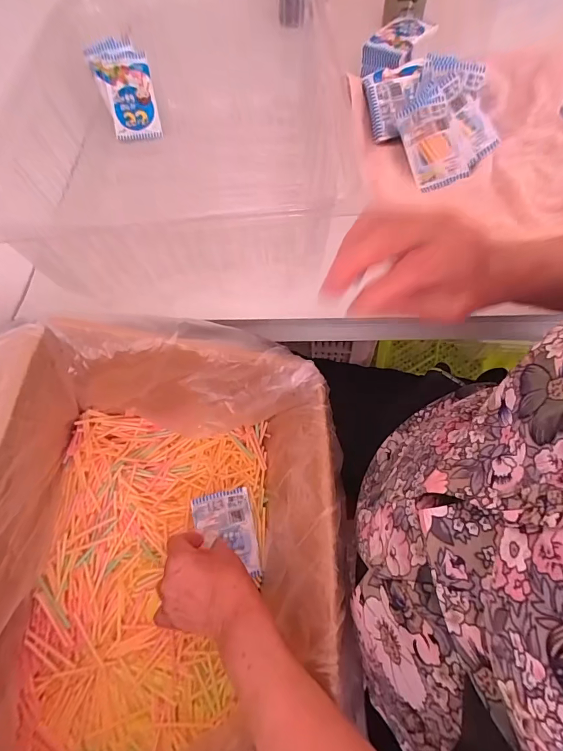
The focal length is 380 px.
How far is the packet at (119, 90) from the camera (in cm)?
55.0
